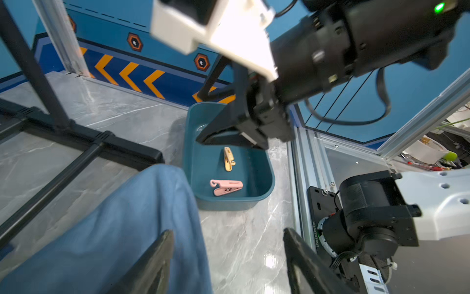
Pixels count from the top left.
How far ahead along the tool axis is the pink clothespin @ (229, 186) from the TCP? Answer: Looks like 180 mm.
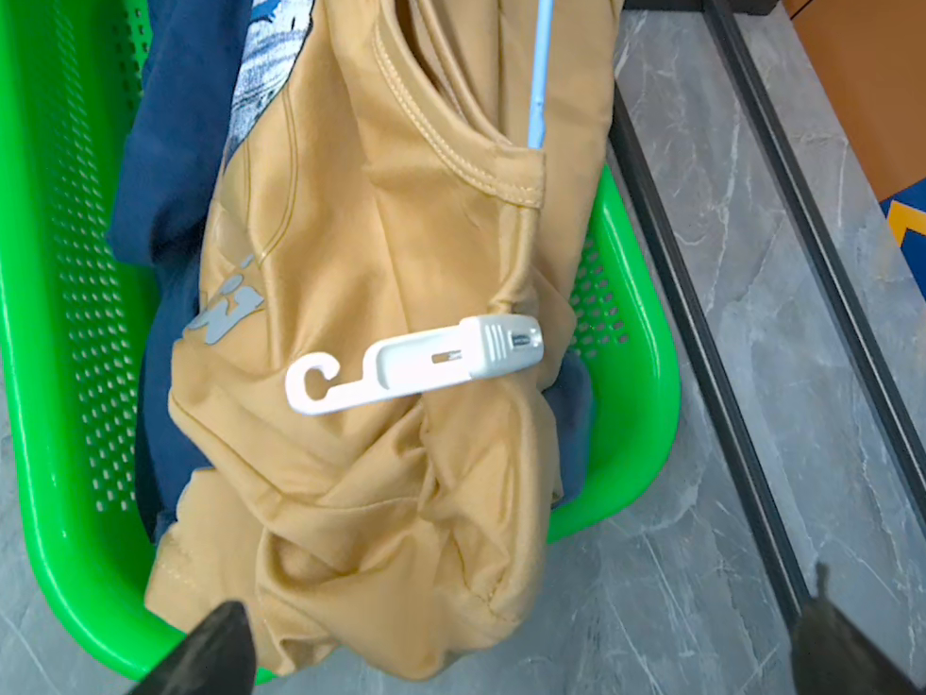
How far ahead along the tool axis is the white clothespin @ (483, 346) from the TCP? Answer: Looks like 73 mm.
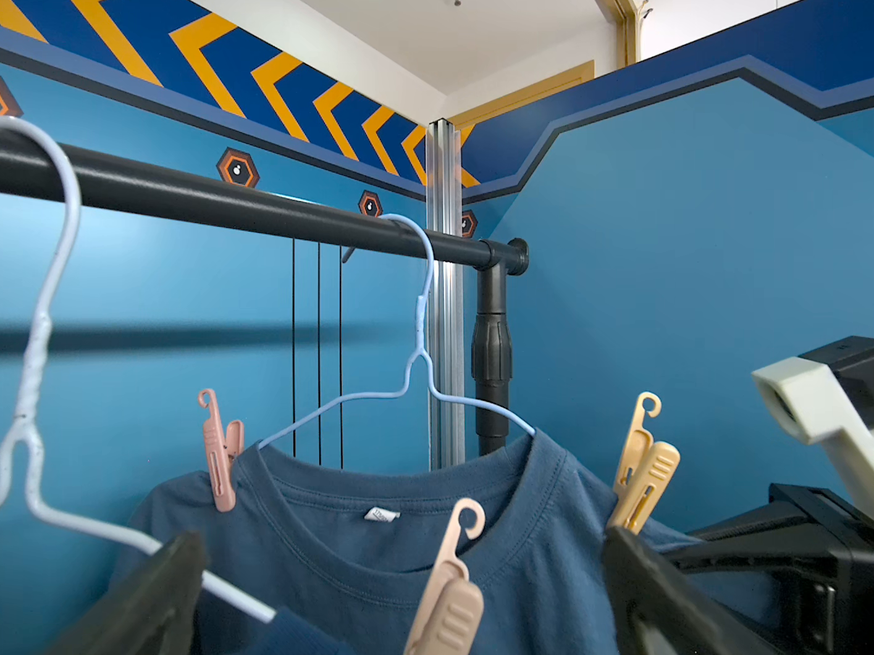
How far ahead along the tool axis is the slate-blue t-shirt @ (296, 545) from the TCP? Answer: Looks like 102 mm.
